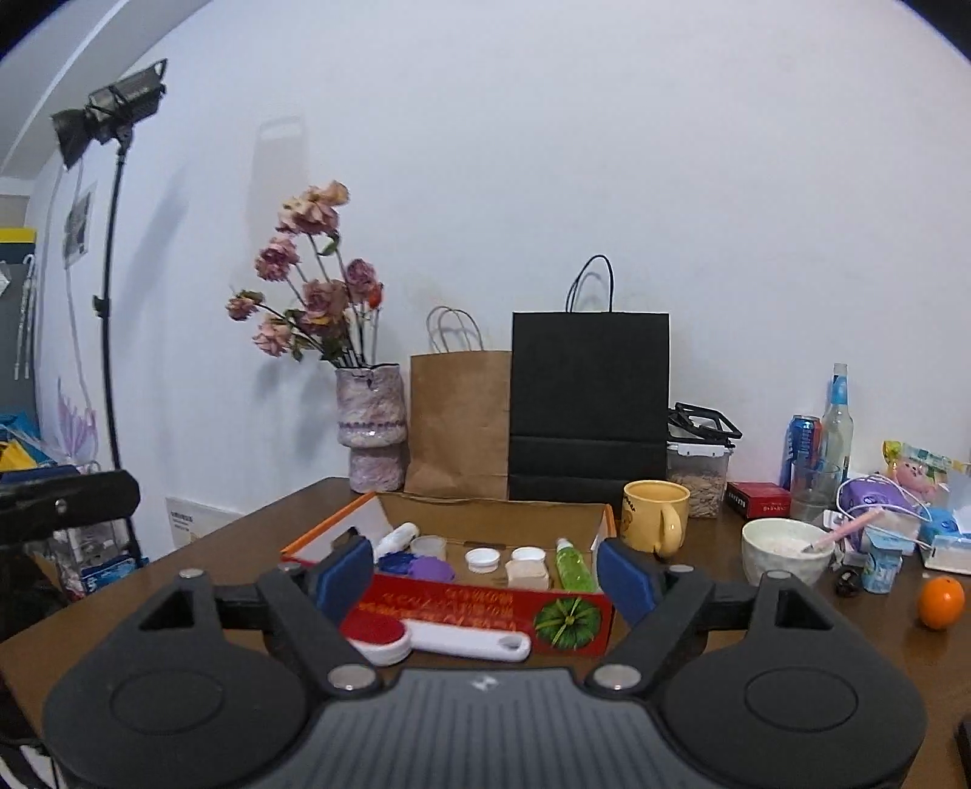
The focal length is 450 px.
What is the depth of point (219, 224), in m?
0.98
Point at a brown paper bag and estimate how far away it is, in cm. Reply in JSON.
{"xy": [459, 425], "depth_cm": 81.0}
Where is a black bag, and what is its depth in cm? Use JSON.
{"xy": [589, 401], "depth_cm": 69.2}
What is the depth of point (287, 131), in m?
0.87
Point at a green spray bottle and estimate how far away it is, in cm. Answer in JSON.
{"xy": [574, 571], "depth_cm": 48.2}
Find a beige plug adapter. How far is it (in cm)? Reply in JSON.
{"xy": [527, 574], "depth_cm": 46.7}
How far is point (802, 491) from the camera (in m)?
0.59
